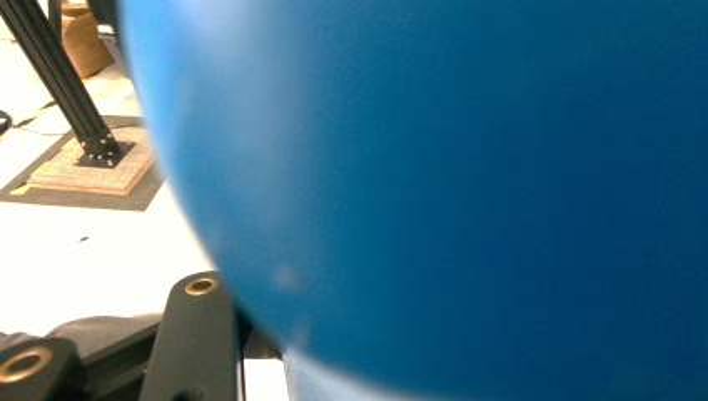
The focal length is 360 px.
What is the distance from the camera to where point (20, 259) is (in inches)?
48.54

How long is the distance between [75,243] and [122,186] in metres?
0.291

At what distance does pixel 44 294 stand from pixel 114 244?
23.7cm

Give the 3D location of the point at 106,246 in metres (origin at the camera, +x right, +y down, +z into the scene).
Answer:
(-0.875, 0.165, 1.274)

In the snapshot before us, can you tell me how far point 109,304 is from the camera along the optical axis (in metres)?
1.108

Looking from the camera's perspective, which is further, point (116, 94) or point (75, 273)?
point (116, 94)

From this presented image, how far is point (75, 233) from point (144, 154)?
1.513 ft

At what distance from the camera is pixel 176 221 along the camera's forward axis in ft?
4.480

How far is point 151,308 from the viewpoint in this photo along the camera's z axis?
3.611 ft

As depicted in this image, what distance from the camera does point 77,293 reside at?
1138 mm

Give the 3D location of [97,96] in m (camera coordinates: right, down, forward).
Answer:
(-1.412, -0.574, 1.989)

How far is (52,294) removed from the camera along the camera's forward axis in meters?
1.135

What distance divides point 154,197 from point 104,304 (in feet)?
1.571

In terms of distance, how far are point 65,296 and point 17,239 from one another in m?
0.380

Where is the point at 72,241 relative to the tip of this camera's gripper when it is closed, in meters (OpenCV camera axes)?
(-1.015, 0.142, 1.178)

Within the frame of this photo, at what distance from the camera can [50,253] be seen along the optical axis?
4.104 feet

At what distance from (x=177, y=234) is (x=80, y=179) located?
583 mm

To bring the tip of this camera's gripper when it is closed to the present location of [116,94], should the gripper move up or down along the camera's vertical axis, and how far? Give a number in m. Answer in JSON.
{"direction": "up", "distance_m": 0.594}

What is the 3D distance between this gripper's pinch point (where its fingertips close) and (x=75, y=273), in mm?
1442

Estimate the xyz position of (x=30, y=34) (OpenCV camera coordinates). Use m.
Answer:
(-1.106, -0.568, 1.239)

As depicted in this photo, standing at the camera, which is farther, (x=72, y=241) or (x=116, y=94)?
(x=116, y=94)

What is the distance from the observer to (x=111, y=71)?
2.217 metres

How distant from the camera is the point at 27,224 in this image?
4.416 ft
